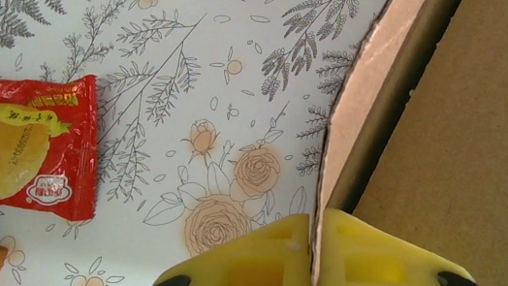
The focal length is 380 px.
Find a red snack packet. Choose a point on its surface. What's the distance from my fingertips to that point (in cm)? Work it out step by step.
Where the fingertips would meet: pixel (314, 231), depth ~ 9.4 cm
Red snack packet: pixel (44, 119), depth ~ 22.7 cm
Forward = object depth - fingertip depth = 22.7 - 9.4 = 13.3 cm
Right of the fingertips ~ -16.1 cm
Down from the fingertips ~ -1.9 cm
Distance = sqrt(forward**2 + right**2 + down**2) = sqrt(13.3**2 + (-16.1)**2 + (-1.9)**2) = 21.0 cm
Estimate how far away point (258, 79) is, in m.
0.234
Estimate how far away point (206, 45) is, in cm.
24.0
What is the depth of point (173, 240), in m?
0.218
